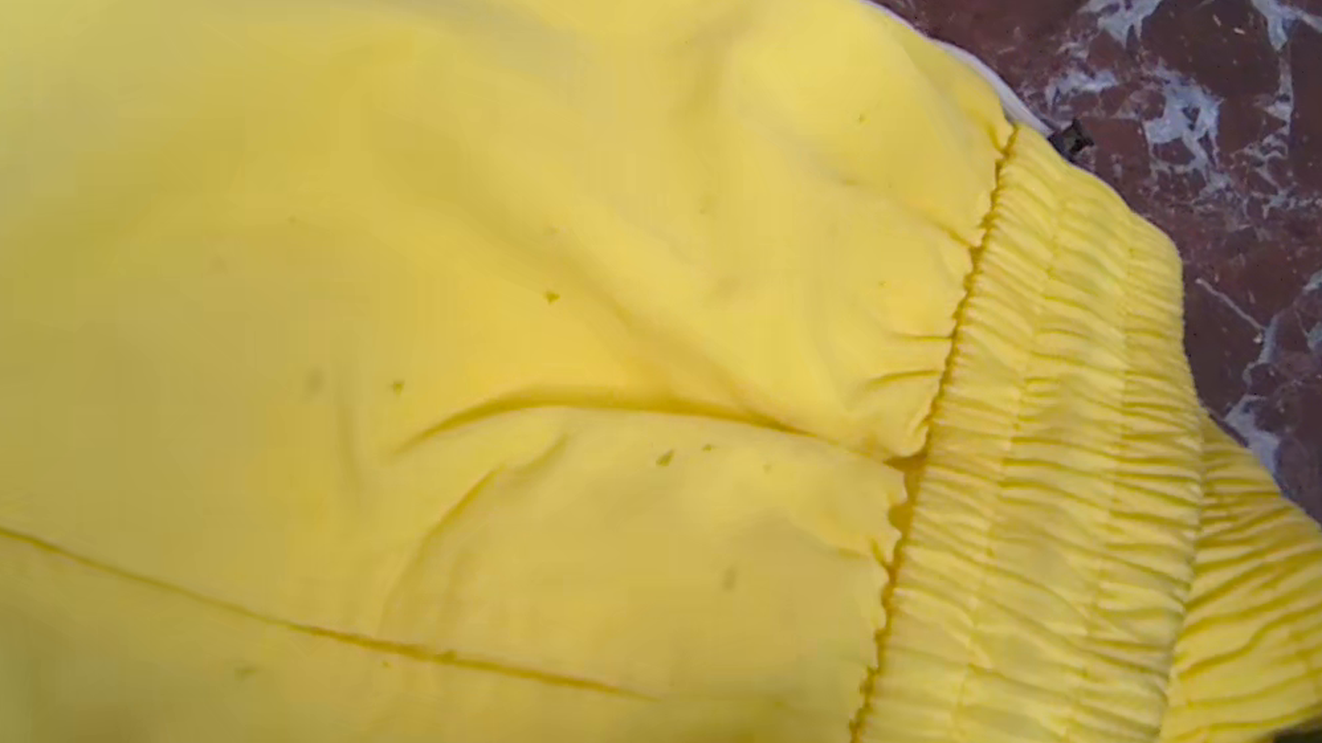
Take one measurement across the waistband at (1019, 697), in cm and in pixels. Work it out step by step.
True size ≈ 4.6 cm
Opposite edges: (878, 667), (1159, 727)
Size in pixels = sqrt((1159 - 878)^2 + (727 - 667)^2) = 287 px
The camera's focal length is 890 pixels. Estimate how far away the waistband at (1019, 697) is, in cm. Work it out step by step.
Depth = focal length * true size / size in pixels = 890 * 4.6 / 287 = 14.3 cm
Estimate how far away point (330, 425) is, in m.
0.160
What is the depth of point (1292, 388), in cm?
22.5
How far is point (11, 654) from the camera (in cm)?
15.0
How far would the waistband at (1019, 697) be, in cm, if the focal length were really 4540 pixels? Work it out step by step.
Depth = focal length * true size / size in pixels = 4540 * 4.6 / 287 = 72.8 cm
